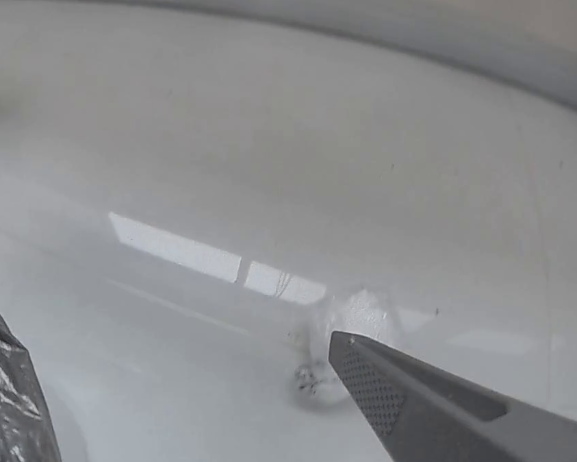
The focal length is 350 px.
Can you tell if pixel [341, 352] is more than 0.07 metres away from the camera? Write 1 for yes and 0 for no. 1
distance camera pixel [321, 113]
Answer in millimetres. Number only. 427
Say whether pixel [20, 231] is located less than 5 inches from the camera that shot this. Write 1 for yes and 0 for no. 0
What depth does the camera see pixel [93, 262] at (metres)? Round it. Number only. 0.29
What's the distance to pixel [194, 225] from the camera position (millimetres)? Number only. 332
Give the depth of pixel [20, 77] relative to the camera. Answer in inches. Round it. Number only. 15
